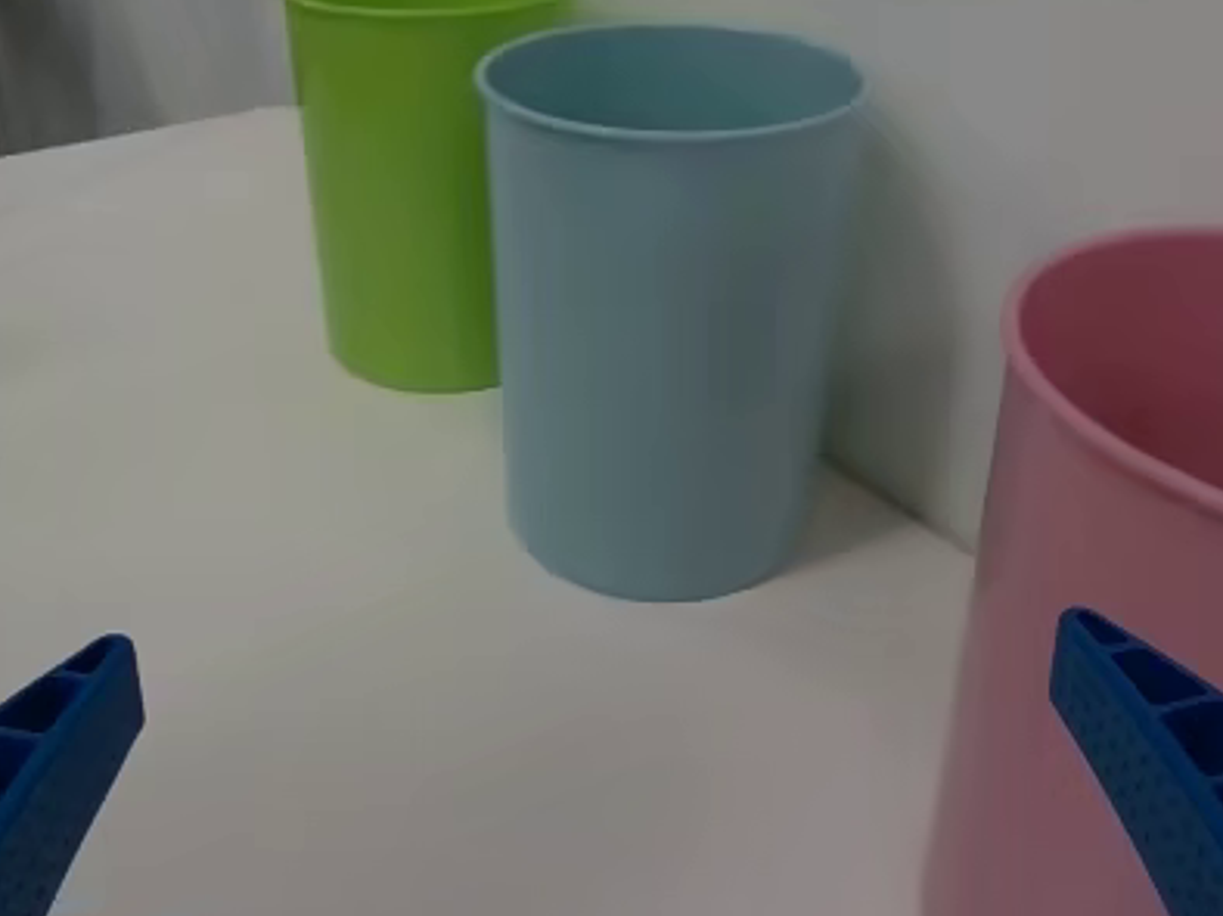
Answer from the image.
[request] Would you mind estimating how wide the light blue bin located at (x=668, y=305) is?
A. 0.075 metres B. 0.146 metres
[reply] B
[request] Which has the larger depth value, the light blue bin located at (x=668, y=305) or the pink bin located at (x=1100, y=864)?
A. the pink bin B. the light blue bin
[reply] B
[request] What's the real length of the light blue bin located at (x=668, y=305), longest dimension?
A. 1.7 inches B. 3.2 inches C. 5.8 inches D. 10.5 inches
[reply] D
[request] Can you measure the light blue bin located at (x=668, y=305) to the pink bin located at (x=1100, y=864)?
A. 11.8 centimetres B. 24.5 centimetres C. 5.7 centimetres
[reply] B
